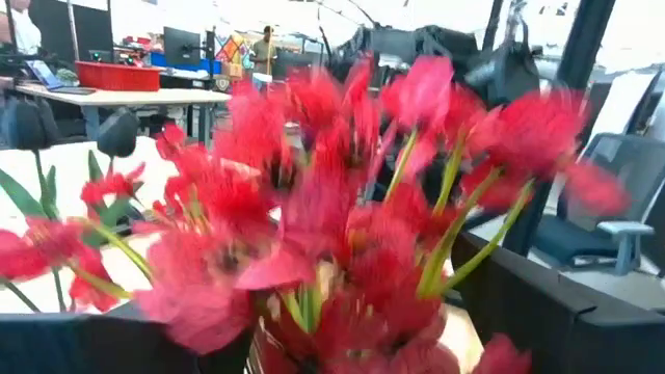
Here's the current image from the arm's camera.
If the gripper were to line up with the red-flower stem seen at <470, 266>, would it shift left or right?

Right

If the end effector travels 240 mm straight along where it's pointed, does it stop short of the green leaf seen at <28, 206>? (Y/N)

N

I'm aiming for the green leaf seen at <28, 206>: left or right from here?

Left

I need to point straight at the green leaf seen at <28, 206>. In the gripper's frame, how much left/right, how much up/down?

Left: 259 mm, down: 49 mm

